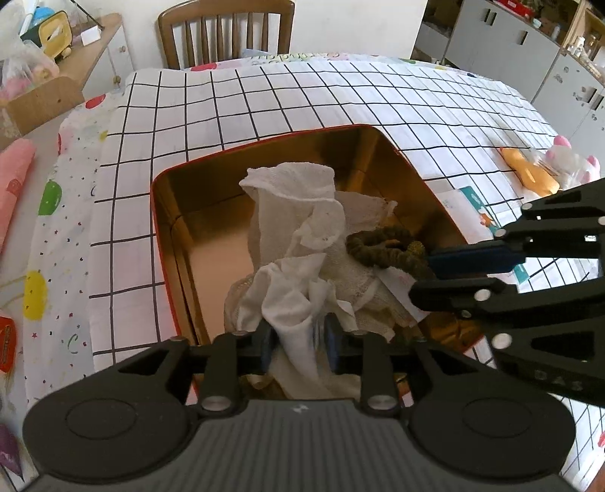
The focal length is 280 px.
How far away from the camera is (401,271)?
7.01 inches

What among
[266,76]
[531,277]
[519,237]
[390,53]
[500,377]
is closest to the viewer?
[500,377]

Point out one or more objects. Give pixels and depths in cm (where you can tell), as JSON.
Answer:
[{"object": "white cloth", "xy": [294, 234], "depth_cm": 15.6}, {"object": "red tin", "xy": [163, 227]}]

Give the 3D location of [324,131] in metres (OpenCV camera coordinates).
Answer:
(0.019, -0.094, 0.206)

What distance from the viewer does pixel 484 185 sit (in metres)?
0.29

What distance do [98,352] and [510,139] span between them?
2.018 ft

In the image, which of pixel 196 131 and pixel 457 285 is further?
pixel 196 131

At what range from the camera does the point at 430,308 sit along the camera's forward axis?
13.6 centimetres

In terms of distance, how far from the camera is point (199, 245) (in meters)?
0.22

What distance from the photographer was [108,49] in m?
0.45

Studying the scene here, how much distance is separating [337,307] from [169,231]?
4.91 inches

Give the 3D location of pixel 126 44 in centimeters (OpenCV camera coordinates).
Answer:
(-60.7, -72.7, 64.6)

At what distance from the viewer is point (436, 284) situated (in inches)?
5.17

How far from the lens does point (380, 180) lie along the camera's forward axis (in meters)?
0.23

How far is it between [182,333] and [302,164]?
12.2 cm

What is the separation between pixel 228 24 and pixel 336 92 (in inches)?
29.70

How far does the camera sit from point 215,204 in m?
0.23

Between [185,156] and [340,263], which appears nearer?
[340,263]
